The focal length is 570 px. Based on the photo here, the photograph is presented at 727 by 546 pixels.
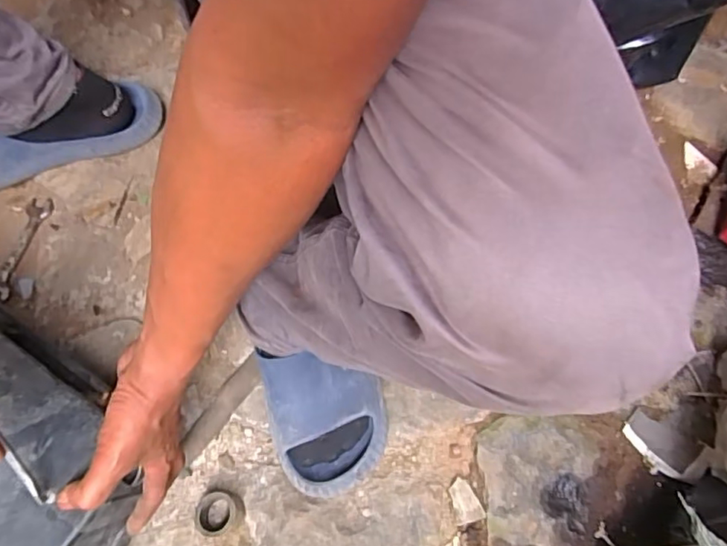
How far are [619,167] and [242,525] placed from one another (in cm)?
53.1

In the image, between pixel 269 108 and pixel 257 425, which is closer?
pixel 269 108

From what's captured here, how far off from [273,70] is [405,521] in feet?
1.553

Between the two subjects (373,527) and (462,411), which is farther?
(462,411)

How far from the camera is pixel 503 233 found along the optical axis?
19.7cm

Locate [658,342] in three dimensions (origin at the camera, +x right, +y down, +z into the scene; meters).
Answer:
(0.106, 0.025, 0.198)

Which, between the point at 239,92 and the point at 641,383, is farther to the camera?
the point at 239,92

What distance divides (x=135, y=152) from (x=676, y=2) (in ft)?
2.133

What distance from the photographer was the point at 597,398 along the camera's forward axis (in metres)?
0.206

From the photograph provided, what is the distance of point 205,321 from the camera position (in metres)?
0.374

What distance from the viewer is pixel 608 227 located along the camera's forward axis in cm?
18.8

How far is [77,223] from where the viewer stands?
0.728m

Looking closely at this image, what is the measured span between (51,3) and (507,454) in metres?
0.892

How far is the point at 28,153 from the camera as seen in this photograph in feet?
2.284

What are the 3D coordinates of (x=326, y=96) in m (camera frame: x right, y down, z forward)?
(-0.016, -0.077, 0.252)

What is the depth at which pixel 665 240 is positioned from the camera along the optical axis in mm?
195

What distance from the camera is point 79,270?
69.6cm

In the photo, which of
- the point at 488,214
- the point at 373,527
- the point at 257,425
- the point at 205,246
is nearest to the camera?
the point at 488,214

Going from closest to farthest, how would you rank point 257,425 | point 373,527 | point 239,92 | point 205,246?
point 239,92 < point 205,246 < point 373,527 < point 257,425

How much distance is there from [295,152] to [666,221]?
0.543 ft

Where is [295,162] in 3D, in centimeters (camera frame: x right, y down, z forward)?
(-3.3, -5.4, 28.0)

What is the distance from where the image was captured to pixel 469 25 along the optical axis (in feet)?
0.781

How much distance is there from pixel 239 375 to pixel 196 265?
32.1 centimetres
